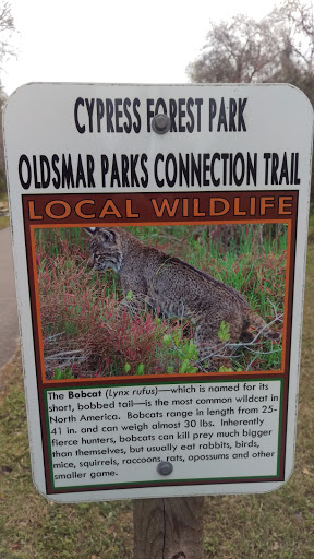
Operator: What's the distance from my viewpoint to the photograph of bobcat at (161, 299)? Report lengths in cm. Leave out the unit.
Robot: 68.9
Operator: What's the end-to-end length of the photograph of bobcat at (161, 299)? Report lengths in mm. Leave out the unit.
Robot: 255
